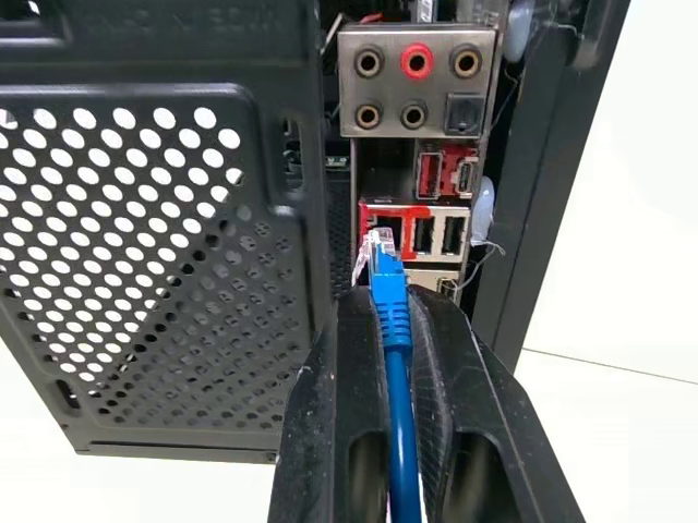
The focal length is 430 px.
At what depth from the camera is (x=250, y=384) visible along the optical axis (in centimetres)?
17.0

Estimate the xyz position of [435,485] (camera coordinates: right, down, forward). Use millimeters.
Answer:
(14, 34, 65)

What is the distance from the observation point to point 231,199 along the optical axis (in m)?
0.125

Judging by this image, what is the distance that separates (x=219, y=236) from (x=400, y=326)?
2.85 inches

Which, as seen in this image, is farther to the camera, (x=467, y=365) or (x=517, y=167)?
(x=517, y=167)

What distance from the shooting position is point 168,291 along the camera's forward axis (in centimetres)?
14.4

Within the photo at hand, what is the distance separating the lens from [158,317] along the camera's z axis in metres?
0.151

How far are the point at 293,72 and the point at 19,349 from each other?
148 mm

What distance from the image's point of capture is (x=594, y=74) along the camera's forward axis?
0.104 m

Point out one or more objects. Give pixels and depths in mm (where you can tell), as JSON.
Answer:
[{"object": "red-rimmed port", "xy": [376, 210], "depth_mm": 129}, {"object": "blue ethernet cable", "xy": [393, 361]}]

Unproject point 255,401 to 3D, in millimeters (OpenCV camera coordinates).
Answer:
(-36, 58, 175)

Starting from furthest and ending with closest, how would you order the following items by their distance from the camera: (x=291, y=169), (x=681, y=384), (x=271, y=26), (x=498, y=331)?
(x=681, y=384) → (x=498, y=331) → (x=291, y=169) → (x=271, y=26)

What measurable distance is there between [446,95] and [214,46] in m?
0.059

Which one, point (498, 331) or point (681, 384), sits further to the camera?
point (681, 384)

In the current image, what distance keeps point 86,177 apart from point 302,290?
72mm

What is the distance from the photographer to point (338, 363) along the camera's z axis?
6.9 centimetres

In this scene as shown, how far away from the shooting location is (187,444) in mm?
193

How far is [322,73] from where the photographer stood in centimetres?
10.7
